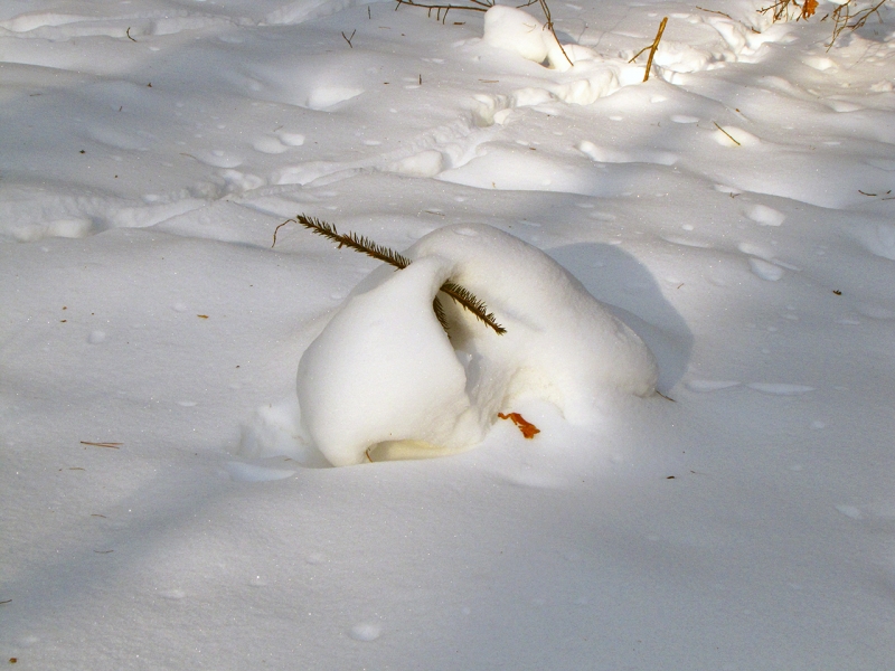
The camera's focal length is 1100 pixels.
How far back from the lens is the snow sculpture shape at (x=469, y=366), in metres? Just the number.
1.44
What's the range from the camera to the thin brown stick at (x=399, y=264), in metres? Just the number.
1.46
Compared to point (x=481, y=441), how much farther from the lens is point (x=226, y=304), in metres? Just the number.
0.34
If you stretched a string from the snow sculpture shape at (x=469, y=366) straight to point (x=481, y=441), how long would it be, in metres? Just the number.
0.10
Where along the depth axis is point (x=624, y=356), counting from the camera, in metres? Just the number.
1.53
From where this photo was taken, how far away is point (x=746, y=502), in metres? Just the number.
1.40
